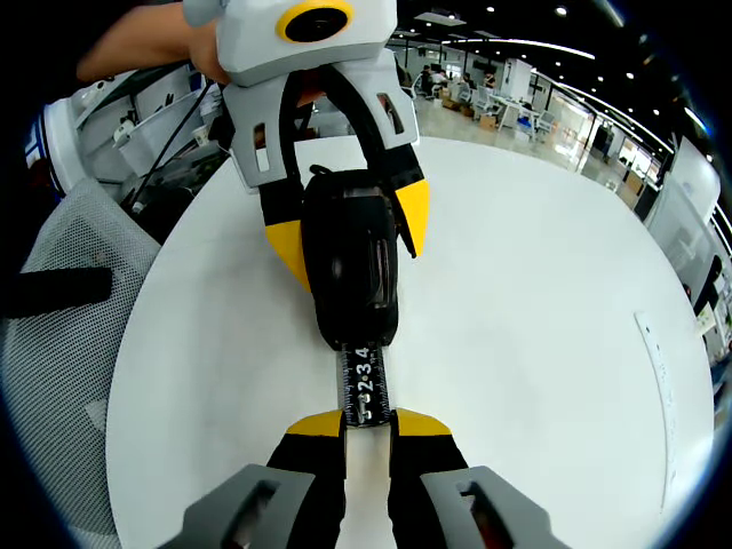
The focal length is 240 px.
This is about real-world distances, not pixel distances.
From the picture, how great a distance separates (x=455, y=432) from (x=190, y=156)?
119.3 cm

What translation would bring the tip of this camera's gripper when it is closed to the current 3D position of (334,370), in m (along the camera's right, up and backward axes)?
(-0.026, 0.012, -0.018)

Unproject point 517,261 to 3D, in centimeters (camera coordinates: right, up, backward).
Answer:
(14.1, 2.8, -20.0)

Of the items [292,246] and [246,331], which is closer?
[292,246]

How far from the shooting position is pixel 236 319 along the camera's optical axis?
0.528ft

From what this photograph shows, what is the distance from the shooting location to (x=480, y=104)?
277.9 centimetres

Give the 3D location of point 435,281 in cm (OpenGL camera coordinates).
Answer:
(5.1, 0.6, -18.4)

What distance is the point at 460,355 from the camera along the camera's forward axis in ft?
0.489

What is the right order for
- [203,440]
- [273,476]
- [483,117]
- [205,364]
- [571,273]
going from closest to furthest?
[273,476] → [203,440] → [205,364] → [571,273] → [483,117]

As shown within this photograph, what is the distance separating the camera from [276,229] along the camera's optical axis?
12.0 cm

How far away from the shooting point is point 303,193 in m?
0.119

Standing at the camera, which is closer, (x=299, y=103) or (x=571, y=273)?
(x=299, y=103)

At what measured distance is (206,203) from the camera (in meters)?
0.260

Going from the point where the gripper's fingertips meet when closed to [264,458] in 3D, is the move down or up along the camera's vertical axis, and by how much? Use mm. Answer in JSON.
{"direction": "down", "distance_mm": 37}

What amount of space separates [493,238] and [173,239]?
0.365 m

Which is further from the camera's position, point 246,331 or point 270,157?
point 246,331

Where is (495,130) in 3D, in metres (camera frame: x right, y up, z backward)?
(2.002, 2.534, -2.849)

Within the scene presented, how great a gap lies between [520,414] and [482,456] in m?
0.040

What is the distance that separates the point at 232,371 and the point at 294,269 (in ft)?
0.273

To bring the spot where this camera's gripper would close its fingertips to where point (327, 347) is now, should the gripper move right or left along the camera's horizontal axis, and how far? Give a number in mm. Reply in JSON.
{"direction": "left", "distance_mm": 31}

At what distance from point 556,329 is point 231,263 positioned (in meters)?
0.291

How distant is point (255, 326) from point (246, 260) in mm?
71

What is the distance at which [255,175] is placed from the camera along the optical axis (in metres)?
0.105

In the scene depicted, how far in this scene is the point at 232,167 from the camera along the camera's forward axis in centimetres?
32.8

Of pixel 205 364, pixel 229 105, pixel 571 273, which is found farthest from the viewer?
pixel 571 273

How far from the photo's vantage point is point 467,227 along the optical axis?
0.736 ft

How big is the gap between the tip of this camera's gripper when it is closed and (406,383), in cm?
2.3
